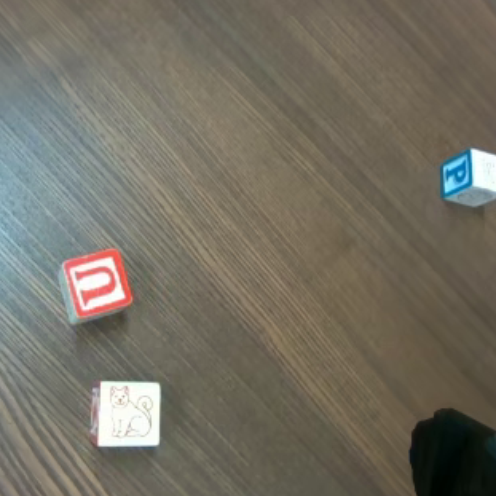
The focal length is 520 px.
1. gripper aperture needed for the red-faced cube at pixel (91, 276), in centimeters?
I'd put it at 3.3 cm.
